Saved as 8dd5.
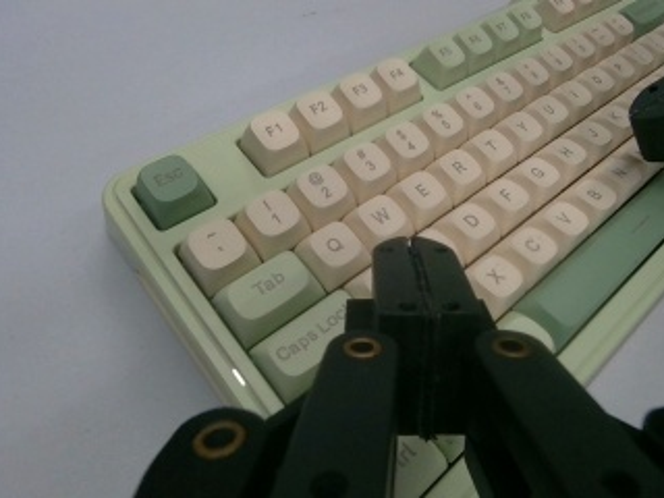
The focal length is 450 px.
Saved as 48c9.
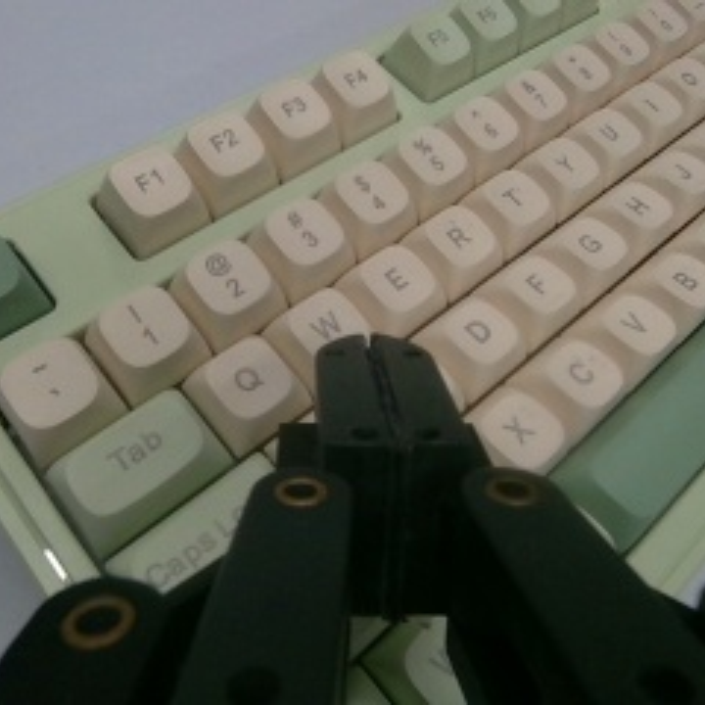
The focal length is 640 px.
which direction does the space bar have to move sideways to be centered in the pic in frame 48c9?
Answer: left
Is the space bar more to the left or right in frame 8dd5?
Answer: right
